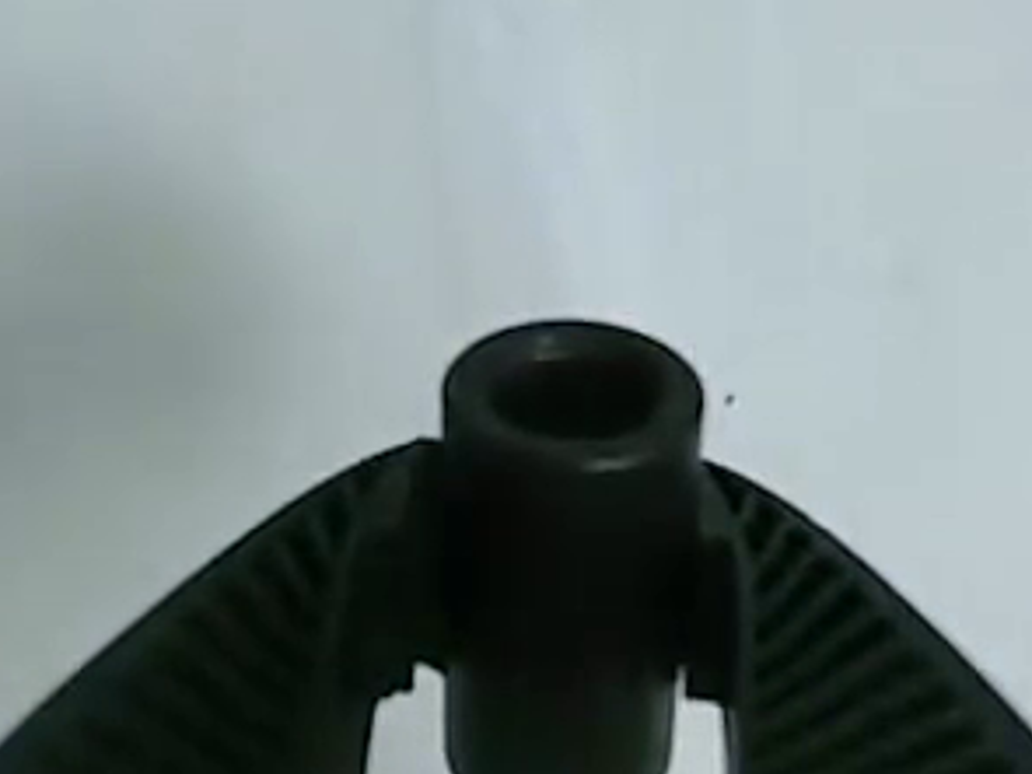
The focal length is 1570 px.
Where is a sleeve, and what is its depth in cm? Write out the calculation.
Location: (571, 611)
Edge pixels: (447, 576), (709, 579)
Size in pixels = sqrt((709 - 447)^2 + (579 - 576)^2) = 262 px
Actual size: about 2.0 cm
Depth = focal length * actual size / size in pixels = 1570 * 2.0 / 262 = 12.0 cm
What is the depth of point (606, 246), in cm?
18.7
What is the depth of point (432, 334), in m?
0.18
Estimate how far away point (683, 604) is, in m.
0.12
